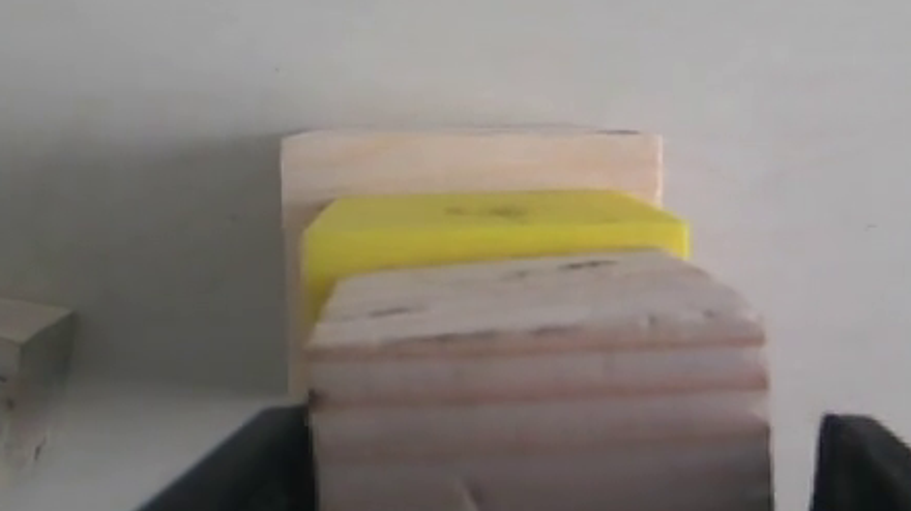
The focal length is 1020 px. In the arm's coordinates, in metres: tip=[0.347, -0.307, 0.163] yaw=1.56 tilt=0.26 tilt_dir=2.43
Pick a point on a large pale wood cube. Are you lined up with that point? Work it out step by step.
Large pale wood cube: at (543, 435)
Spot straight below the gripper: (583, 486)
Gap right in the picture ≈ -0.006 m
Gap up in the picture ≈ 0.011 m
Picture right, in the arm's axes = (cos(yaw), sin(yaw)) = (cos(1.56), sin(1.56)) = (0.011, 1.000)
Picture up, in the arm's axes = (-sin(yaw), cos(yaw)) = (-1.000, 0.011)
Move = gap right * picture right + gap up * picture up = -0.006 * (0.011, 1.000) + 0.011 * (-1.000, 0.011) = (-0.011, -0.006) m
Target = tip + move = (0.347, -0.307) + (-0.011, -0.006) = (0.336, -0.313) m
Distance to move = sqrt((-0.011)^2 + (-0.006)^2) = 0.013 m
Lined up (within 0.02 m)? 0.013 < 0.02, so yes
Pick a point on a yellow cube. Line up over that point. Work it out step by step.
Yellow cube: at (359, 234)
Spot straight below the gripper: (583, 486)
Gap right in the picture ≈ -0.026 m
Gap up in the picture ≈ 0.023 m
Picture right, in the arm's axes = (cos(yaw), sin(yaw)) = (cos(1.56), sin(1.56)) = (0.011, 1.000)
Picture up, in the arm's axes = (-sin(yaw), cos(yaw)) = (-1.000, 0.011)
Move = gap right * picture right + gap up * picture up = -0.026 * (0.011, 1.000) + 0.023 * (-1.000, 0.011) = (-0.023, -0.026) m
Target = tip + move = (0.347, -0.307) + (-0.023, -0.026) = (0.324, -0.333) m
Distance to move = sqrt((-0.023)^2 + (-0.026)^2) = 0.035 m
Lined up before the move (within 0.02 m)? 0.035 >= 0.02, so no
